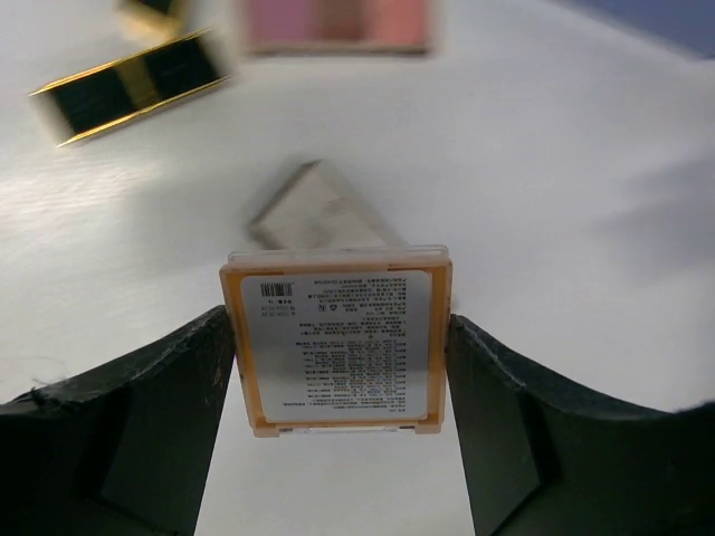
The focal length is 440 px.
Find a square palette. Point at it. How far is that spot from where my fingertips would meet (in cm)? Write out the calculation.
Where the fingertips would meet: pixel (339, 321), depth ≈ 14.9 cm
Square palette: pixel (284, 27), depth ≈ 21.1 cm
Forward = object depth - fingertip depth = 21.1 - 14.9 = 6.2 cm
Right of the fingertips ≈ -2.9 cm
Down from the fingertips ≈ -13.5 cm
Distance = √(forward² + right² + down²) = √(6.2² + (-2.9)² + (-13.5)²) = 15.1 cm
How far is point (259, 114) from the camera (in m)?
0.222
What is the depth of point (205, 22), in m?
0.204
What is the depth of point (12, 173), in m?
0.193
